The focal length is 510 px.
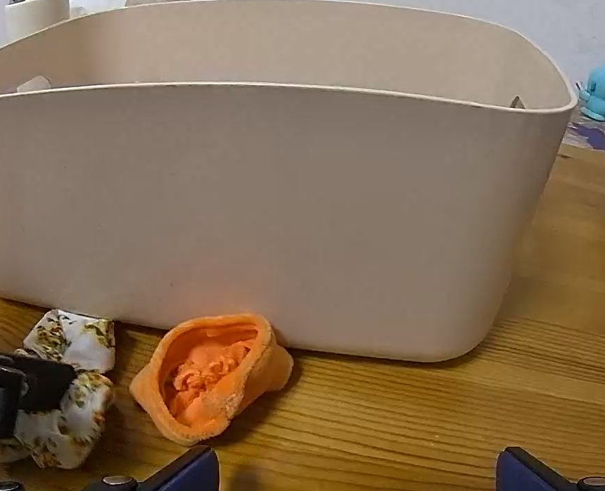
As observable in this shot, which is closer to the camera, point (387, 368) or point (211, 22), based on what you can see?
point (387, 368)

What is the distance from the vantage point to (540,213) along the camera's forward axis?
328 mm

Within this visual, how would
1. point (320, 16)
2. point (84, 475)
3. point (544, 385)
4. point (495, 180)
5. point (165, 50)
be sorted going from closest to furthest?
point (495, 180)
point (84, 475)
point (544, 385)
point (320, 16)
point (165, 50)

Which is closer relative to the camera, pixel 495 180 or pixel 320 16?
pixel 495 180

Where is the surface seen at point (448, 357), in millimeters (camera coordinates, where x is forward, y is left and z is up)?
(202, -60, -45)

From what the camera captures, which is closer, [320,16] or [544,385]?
[544,385]

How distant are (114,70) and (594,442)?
1.242 feet

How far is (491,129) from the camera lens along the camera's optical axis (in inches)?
5.39

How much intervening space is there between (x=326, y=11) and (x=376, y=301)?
0.219m

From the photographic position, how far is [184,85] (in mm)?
143

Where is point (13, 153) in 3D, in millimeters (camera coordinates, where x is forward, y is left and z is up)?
(172, 109, 38)

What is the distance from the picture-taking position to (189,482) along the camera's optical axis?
10.6cm

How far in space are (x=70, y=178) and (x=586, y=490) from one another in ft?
0.594

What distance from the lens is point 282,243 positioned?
0.172m

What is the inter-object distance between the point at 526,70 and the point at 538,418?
0.568 ft

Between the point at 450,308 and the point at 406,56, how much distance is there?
0.198 metres

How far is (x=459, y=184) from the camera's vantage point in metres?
0.149

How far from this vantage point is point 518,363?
0.213 meters

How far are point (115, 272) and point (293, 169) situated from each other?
0.090m

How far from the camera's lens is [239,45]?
0.336 metres

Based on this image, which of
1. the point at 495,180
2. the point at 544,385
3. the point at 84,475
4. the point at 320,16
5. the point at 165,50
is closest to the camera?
the point at 495,180

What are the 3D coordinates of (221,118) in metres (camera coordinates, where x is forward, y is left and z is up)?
(0.148, 0.024, 0.037)

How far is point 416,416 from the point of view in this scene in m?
0.191
